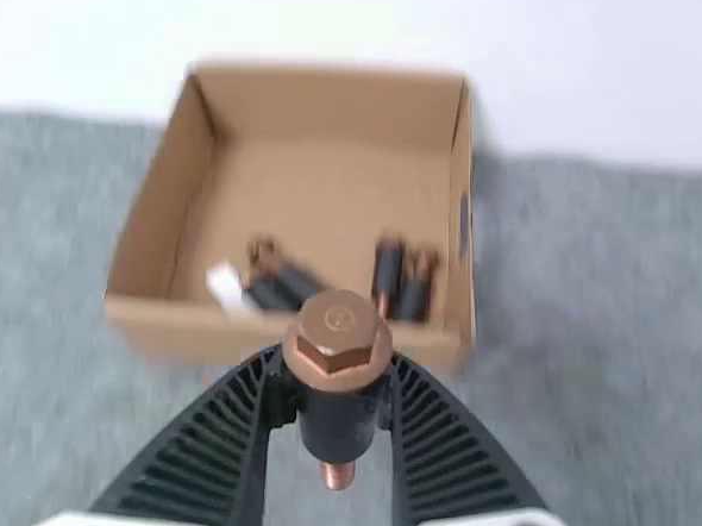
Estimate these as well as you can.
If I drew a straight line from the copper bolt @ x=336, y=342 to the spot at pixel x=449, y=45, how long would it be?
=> 12.4 inches
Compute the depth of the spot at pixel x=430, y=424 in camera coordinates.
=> 3.9 inches
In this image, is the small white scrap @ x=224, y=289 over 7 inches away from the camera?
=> yes
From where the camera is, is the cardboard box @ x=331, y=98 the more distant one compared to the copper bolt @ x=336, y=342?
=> yes
